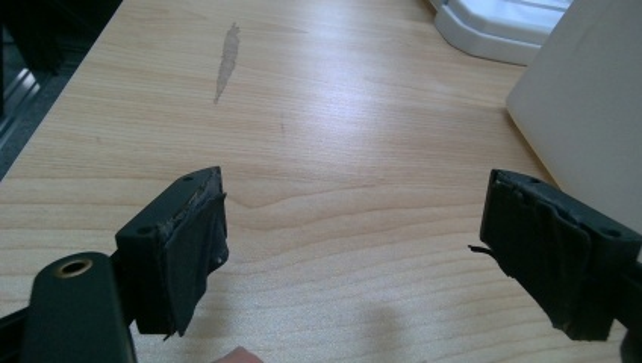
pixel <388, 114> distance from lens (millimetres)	212
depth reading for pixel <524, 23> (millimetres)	271
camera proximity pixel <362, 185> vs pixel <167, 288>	pixel <167, 288>
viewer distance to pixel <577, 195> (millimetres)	178
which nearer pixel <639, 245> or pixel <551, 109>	pixel <639, 245>
